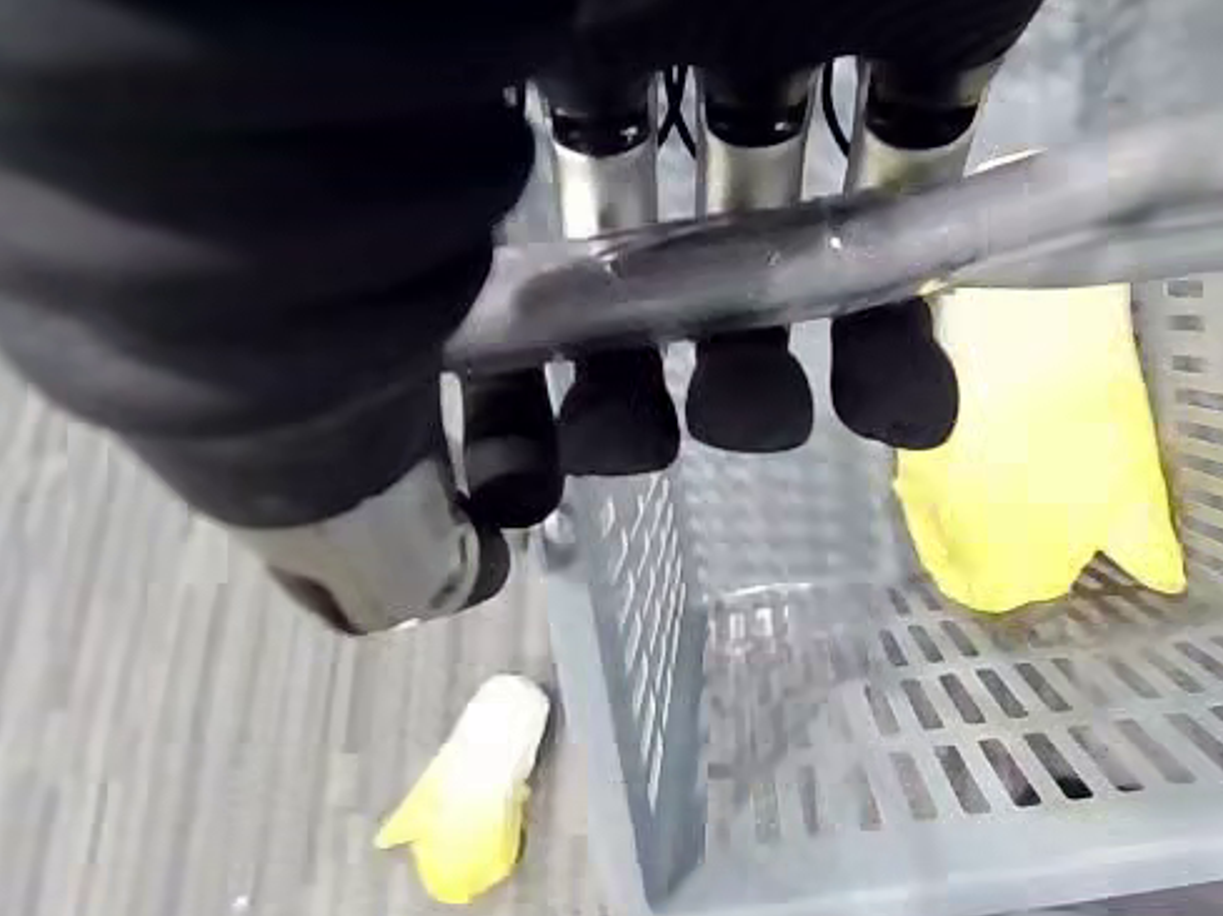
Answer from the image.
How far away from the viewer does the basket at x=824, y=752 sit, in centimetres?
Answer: 25.7 centimetres
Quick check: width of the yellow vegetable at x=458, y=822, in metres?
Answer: 0.089 metres
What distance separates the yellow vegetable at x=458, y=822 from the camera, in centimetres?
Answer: 61.6 centimetres
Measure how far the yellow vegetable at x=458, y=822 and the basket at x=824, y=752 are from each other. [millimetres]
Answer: 463 millimetres
